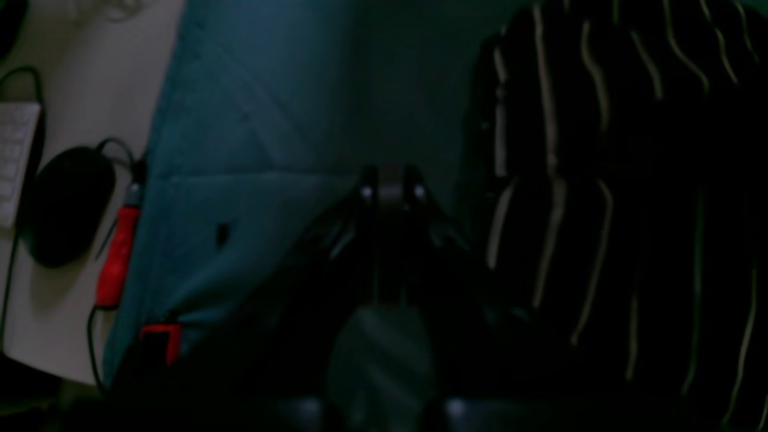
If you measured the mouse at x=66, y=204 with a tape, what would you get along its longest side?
Estimated 4.1 in.

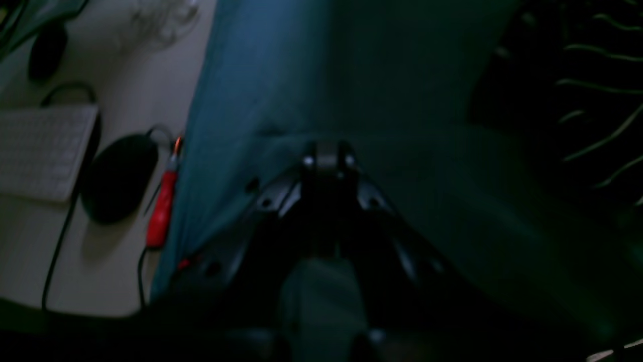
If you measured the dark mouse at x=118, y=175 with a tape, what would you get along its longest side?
Estimated 4.3 in.

